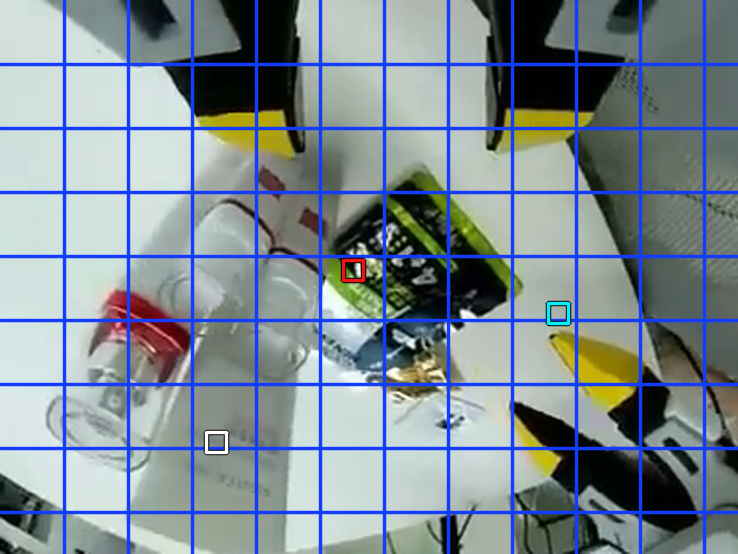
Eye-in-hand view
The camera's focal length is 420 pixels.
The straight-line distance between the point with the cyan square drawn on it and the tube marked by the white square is 25.3 centimeters.
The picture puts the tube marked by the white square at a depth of 13.1 centimeters.
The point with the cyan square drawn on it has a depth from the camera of 28.9 centimeters.
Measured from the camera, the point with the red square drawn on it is 26.5 centimeters away.
